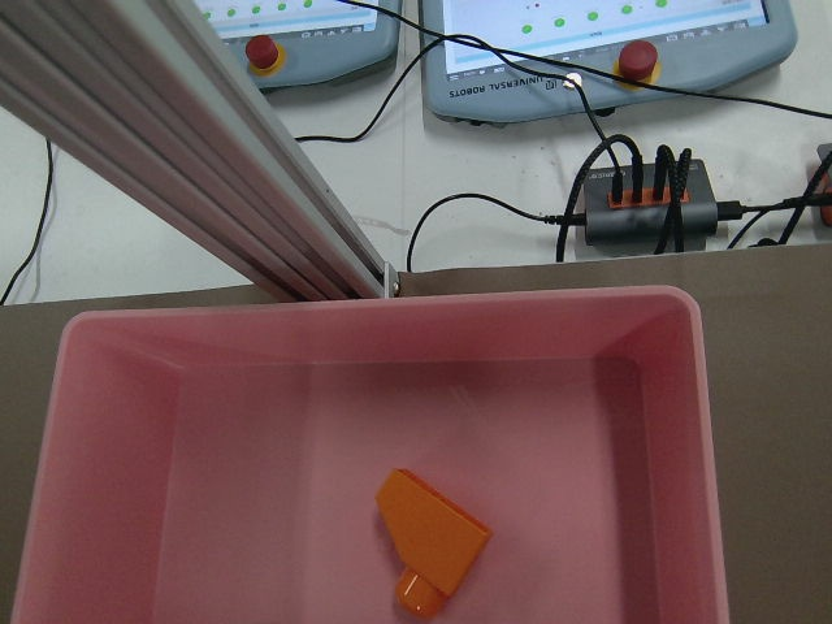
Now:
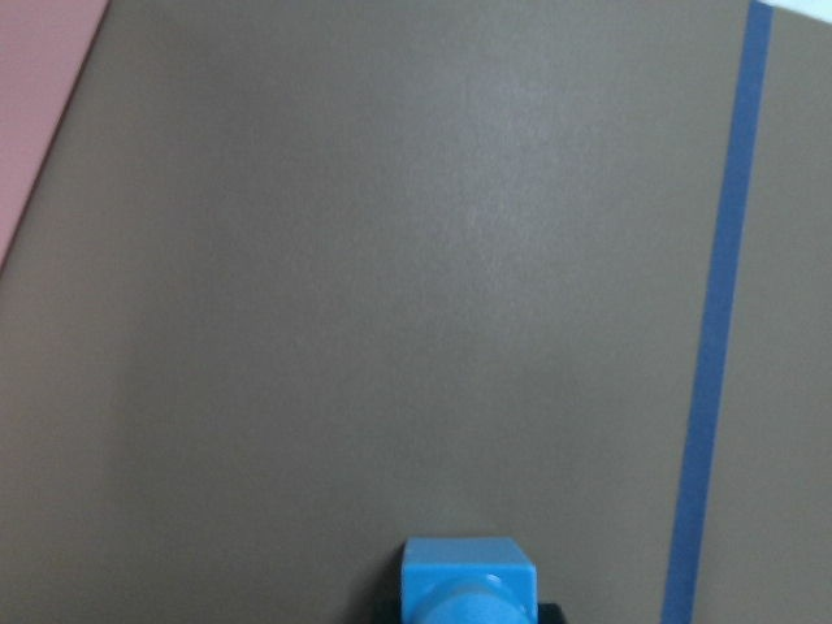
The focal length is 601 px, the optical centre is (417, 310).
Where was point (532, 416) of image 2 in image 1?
out of view
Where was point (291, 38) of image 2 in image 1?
[747, 360]
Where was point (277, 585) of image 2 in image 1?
out of view
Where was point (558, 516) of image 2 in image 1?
out of view
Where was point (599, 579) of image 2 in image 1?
out of view
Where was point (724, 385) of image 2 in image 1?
out of view
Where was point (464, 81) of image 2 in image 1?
out of view
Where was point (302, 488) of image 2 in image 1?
out of view
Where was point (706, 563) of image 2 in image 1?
out of view
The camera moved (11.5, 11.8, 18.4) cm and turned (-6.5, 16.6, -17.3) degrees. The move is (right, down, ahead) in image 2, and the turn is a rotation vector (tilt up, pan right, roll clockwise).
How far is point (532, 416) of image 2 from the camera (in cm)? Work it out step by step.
Same point in image 1: out of view, so can't triangulate
Depth by eye ≈ 18.9 cm
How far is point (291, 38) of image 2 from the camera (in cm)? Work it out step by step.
Same point in image 1: (747, 360)
Lens distortion: small
Without the rotation = (747, 360) rotated by (6.5, -16.6, 17.3) degrees = (531, 352)
Disparity in y = 352 − 38 = 314 px
Pixels from centre = 352 − 310 = 42 px
Depth = (focal length × move down − pixels from centre × move ahead) ÷ disparity = (601 × 11.8 − 42 × 18.4) ÷ 314 = (7091.8 − 772.8) ÷ 314 = 6319 ÷ 314 = 20.1 cm
